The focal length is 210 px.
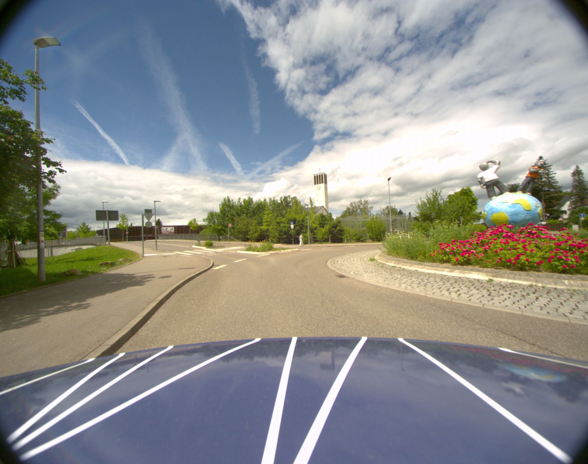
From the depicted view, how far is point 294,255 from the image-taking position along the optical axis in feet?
51.3

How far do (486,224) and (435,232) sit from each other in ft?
7.79

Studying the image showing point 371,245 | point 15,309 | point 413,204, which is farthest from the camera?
point 413,204

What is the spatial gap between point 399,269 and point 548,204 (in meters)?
110

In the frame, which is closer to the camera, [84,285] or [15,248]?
[84,285]

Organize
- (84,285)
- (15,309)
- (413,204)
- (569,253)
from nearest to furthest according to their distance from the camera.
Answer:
(15,309), (569,253), (84,285), (413,204)

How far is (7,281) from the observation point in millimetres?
7439

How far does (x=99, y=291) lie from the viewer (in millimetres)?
6376

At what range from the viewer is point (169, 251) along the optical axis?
21.9 m

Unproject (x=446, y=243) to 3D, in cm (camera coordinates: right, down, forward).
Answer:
(637, 40, 869)

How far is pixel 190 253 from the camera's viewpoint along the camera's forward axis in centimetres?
1991

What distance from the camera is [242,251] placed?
19.0m

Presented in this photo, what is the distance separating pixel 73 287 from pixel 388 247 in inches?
499

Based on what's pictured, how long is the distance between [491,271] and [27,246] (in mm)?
28271

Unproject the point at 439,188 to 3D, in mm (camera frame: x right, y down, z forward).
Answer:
(18996, -6018, 27065)

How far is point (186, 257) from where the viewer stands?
16.5m

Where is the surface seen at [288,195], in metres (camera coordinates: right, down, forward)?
(-1.41, -8.67, 46.39)

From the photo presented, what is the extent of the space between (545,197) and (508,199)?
101252 mm

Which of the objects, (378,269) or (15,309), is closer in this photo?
(15,309)

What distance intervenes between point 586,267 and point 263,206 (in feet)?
134

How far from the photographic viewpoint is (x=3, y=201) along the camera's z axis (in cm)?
620

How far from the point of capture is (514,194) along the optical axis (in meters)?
9.14

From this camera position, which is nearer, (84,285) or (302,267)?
(84,285)
